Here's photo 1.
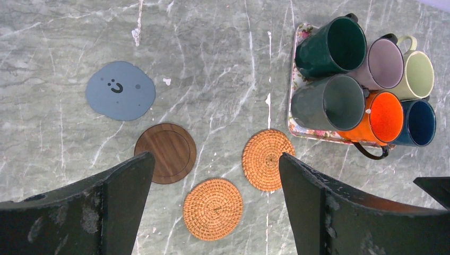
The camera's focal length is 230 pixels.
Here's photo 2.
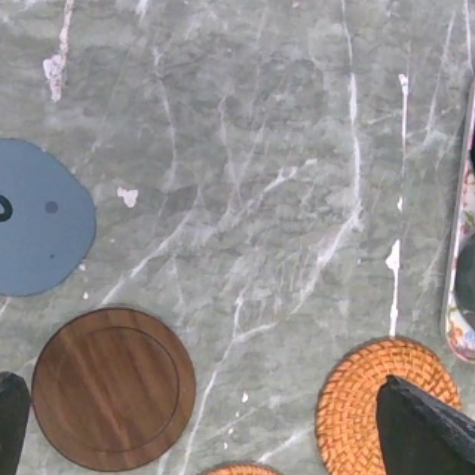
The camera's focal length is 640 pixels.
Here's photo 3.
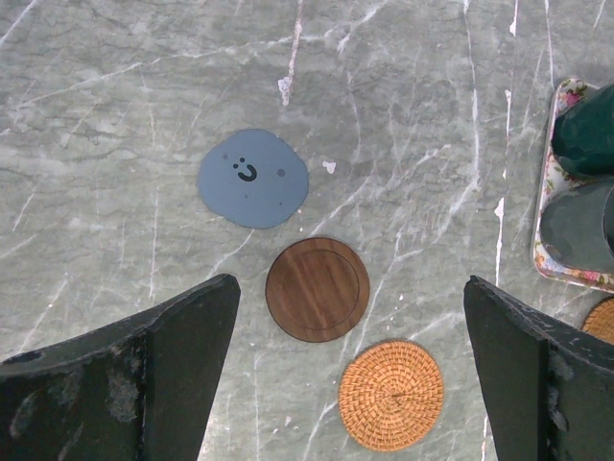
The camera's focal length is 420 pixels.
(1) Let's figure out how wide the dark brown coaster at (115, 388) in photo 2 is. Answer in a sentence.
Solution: The estimated width of the dark brown coaster at (115, 388) in photo 2 is 9.0 centimeters.
